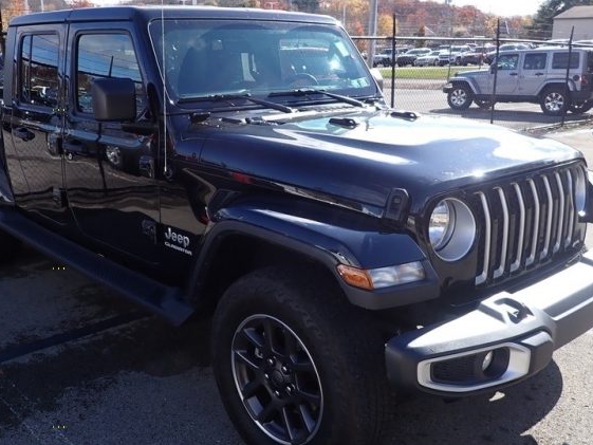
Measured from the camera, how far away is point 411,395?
2432mm

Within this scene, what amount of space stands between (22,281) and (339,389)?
361 centimetres

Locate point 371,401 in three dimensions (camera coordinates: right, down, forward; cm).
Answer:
(29, 69, 246)

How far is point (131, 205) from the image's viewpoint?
11.8 feet

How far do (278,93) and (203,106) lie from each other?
1.77 ft

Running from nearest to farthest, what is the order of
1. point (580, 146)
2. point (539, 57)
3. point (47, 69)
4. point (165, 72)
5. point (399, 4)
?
point (165, 72), point (47, 69), point (580, 146), point (539, 57), point (399, 4)

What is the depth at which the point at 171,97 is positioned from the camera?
331 cm

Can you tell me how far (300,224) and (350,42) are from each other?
240 cm

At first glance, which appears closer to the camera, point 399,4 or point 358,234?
point 358,234

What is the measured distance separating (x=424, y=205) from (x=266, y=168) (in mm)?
738

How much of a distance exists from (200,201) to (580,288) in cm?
180

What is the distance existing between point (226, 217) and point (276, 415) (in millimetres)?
931

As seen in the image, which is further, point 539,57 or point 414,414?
point 539,57

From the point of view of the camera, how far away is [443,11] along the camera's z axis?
5515 cm

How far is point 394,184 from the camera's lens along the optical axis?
2.53 metres

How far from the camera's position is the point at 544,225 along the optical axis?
119 inches

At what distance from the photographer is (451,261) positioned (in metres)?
2.57

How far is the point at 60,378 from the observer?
3.64 m

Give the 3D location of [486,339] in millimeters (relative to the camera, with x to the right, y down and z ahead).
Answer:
(697, 431, 2373)

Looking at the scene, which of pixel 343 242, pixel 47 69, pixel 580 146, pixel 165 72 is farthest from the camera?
pixel 580 146

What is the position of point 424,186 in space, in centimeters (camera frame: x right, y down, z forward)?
(50, -14, 251)

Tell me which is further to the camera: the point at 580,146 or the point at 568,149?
the point at 580,146

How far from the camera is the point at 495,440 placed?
3153mm
